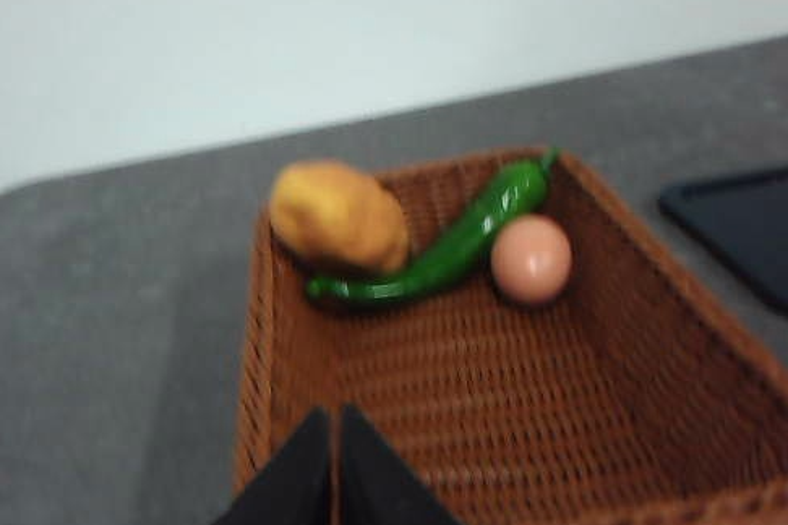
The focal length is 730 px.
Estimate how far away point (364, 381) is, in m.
0.372
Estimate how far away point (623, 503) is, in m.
0.287
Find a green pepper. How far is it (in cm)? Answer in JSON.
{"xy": [445, 243], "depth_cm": 42.1}
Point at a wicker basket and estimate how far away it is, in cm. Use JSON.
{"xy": [615, 415], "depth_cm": 32.6}
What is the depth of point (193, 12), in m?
0.666
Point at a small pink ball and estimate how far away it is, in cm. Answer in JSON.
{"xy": [532, 260], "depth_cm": 38.3}
